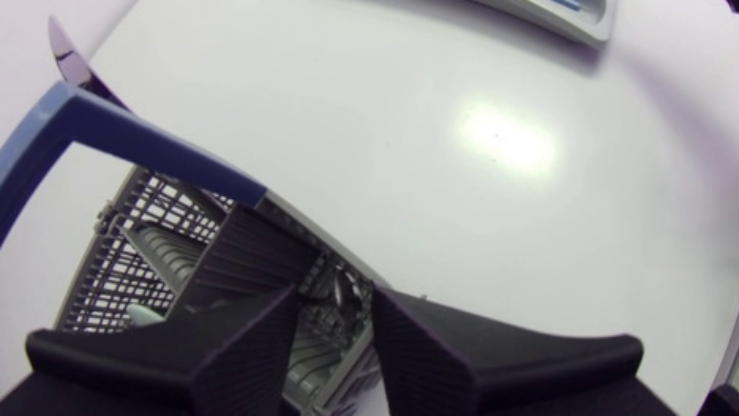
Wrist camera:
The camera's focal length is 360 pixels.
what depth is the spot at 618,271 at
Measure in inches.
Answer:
Estimated at 8.0 in.
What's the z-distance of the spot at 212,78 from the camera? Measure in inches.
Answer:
13.0 in from the camera.
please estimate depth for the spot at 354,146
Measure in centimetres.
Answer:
The depth is 27.1 cm.
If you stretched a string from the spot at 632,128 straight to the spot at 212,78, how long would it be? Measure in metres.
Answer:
approx 0.396 m
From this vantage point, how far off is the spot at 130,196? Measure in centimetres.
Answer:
Around 17.1 cm.
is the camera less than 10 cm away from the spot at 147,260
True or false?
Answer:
False.
